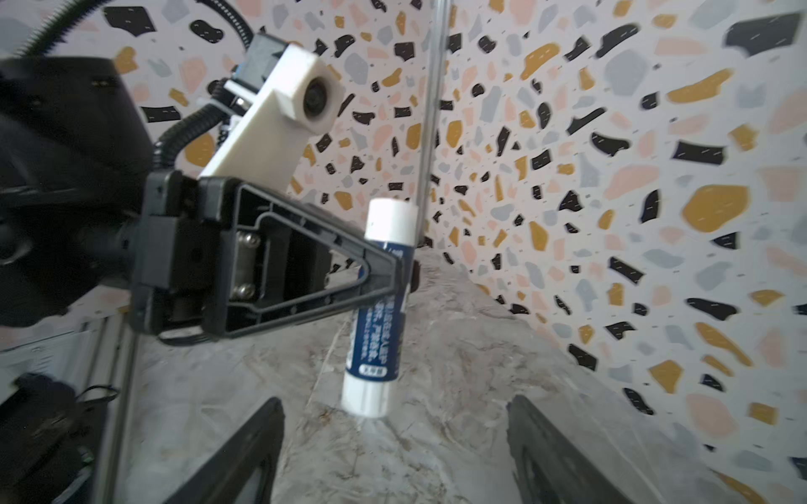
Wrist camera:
The left/right gap between the gripper fingers and the blue-and-white glue stick measures 0.9 centimeters left.
The forward distance from the fingertips along the approach axis to the blue-and-white glue stick is 2.8 centimeters.
